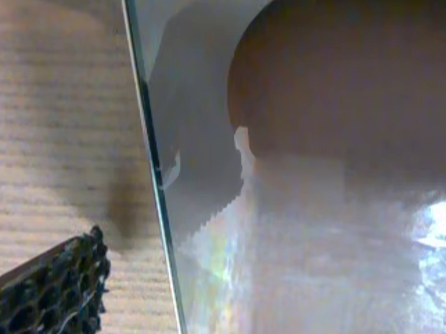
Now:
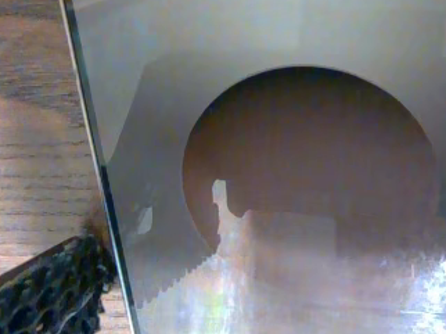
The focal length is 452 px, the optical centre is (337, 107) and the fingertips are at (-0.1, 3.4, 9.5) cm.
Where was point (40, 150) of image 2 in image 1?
[74, 56]
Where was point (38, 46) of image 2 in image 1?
out of view
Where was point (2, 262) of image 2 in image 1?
[32, 175]
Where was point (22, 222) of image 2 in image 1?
[54, 134]
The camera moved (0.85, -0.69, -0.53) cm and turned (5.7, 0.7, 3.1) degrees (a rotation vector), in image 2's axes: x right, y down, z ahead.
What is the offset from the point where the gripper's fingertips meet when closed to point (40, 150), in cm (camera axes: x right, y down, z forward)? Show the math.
In image 1: (74, 56)
Lens distortion: small
Without the rotation = (74, 56) rotated by (-5.7, -0.7, -3.1) degrees = (67, 115)
Parallax in y = 115 - 150 = -35 px
Pixels from centre = 115 - 107 = 8 px
Depth = (focal length * move down - pixels from centre * move ahead) / parallax = (452 * (-0.69) - 8 * (-0.53)) / (-35) = (-311.88 - (-4.24)) / (-35) = -307.64 / (-35) = 8.8 cm
Right of the camera = (x - centre x) * depth / focal length = (40 - 337) * 8.8 / 452 = -5.8 cm
Down from the camera = (y - centre y) * depth / focal length = (150 - 107) * 8.8 / 452 = 0.8 cm
Offset = (right, down, depth) - fingertips = (-5.8, 0.8, 8.8) - (-0.1, 3.4, 9.5) = (-5.7, -2.6, -0.7) cm
Between the fingers? no
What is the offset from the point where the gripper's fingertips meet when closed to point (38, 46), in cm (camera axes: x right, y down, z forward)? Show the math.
In image 1: out of view, so can't triangulate
Depth by eye: about 8.1 cm
Right of the camera = (x - centre x) * depth / focal length = (38 - 337) * 8.1 / 452 = -5.4 cm
Down from the camera = (y - centre y) * depth / focal length = (46 - 107) * 8.1 / 452 = -1.1 cm
Offset = (right, down, depth) - fingertips = (-5.4, -1.1, 8.1) - (-0.1, 3.4, 9.5) = (-5.3, -4.5, -1.4) cm
Between the fingers? no
